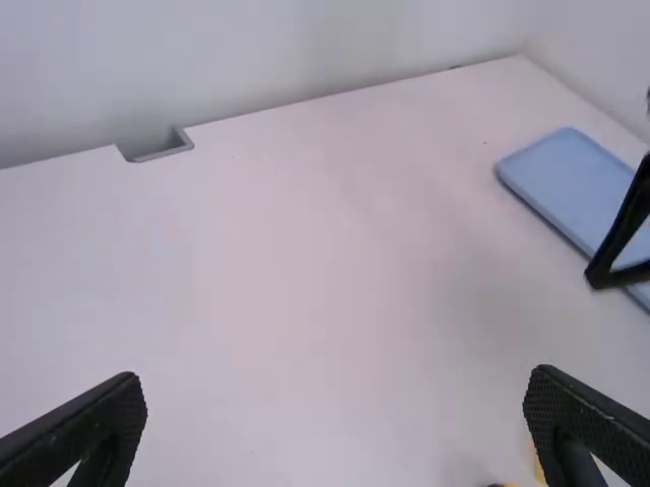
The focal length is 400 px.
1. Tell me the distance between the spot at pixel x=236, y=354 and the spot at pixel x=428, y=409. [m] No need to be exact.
0.15 metres
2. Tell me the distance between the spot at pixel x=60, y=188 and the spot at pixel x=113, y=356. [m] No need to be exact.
0.16 metres
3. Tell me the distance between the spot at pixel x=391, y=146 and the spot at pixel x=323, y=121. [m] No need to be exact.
0.09 metres
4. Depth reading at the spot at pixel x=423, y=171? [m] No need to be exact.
0.48 metres
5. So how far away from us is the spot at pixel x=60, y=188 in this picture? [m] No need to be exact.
0.33 metres
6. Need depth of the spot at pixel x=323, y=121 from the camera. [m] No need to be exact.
0.49 metres
